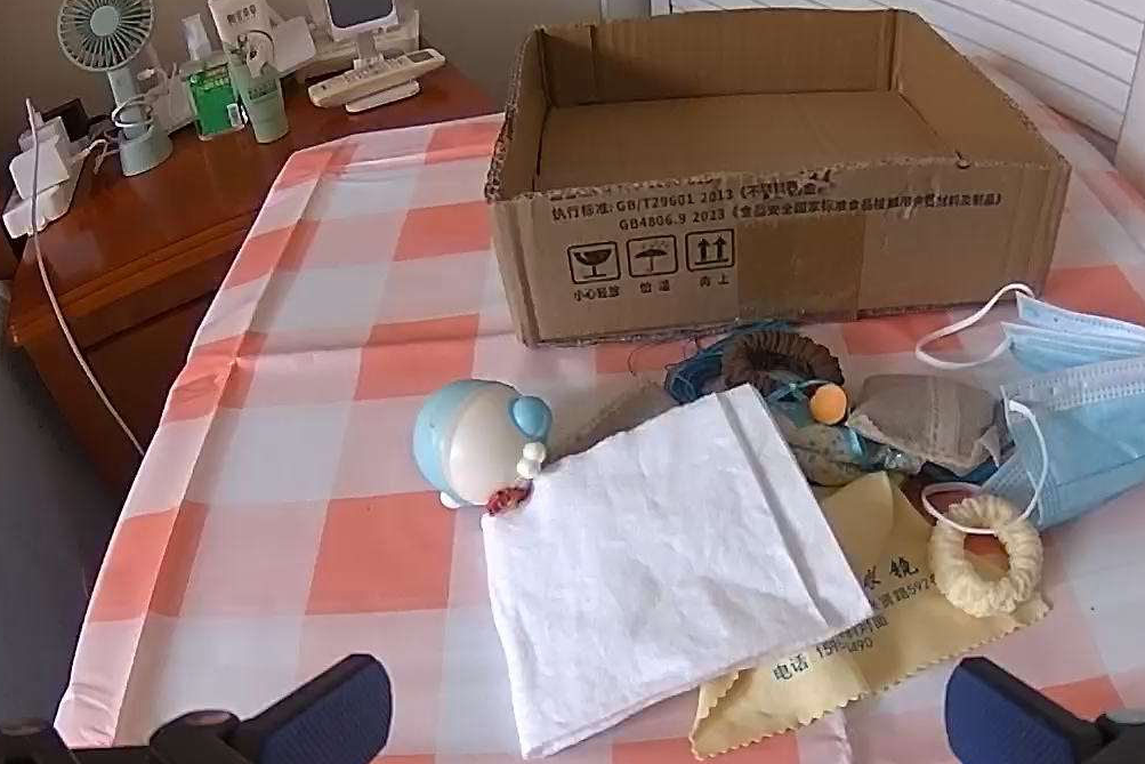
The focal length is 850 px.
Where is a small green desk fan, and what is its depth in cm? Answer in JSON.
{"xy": [105, 17], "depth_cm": 59.8}
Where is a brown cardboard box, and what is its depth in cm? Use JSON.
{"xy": [619, 212], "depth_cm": 32.9}
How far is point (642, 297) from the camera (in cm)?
36.1
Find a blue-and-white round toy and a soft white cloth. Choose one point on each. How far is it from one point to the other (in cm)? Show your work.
Blue-and-white round toy: at (480, 434), depth ~ 29.0 cm
Soft white cloth: at (676, 553), depth ~ 26.7 cm
Offset across the image ~ 7.8 cm
Depth offset = 29.0 - 26.7 = 2.3 cm
Total distance = sqrt(offset across the image**2 + depth offset**2) = sqrt(7.8**2 + 2.3**2) = 8.1 cm
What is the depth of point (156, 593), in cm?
28.8
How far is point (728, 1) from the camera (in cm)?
91.0
